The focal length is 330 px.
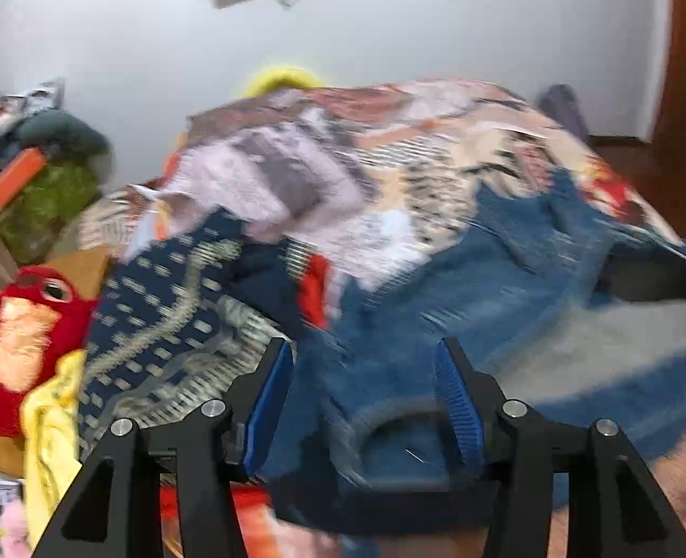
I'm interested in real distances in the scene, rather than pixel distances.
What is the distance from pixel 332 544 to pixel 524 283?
9.68 inches

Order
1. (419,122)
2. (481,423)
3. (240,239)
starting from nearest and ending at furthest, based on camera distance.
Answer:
(481,423) → (240,239) → (419,122)

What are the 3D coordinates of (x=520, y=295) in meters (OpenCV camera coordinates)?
(0.129, 0.013, 0.215)

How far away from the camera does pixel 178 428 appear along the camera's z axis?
0.070m

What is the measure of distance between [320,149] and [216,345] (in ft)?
1.121

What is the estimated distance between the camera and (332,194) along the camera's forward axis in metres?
0.426

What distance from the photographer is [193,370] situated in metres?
0.191

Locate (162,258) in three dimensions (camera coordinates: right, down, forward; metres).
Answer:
(-0.162, -0.017, 0.261)

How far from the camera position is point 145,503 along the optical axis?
51 mm

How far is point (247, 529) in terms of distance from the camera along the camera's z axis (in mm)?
200

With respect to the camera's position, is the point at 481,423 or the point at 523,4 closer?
the point at 481,423

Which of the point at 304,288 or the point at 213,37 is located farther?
the point at 213,37

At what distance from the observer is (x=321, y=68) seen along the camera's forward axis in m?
1.070

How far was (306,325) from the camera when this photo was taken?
0.691ft

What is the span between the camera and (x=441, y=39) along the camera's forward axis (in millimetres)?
1000

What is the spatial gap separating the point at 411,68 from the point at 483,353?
128.3cm

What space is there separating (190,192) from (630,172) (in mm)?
2016

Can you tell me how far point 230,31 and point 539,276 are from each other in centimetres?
127.8

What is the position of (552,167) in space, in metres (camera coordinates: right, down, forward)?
(0.315, -0.167, 0.401)

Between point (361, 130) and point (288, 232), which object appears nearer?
point (288, 232)

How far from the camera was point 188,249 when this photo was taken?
25.5 centimetres

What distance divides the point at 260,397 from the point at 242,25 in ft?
4.284

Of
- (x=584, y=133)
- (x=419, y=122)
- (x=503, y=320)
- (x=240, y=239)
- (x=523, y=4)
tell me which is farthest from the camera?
(x=584, y=133)
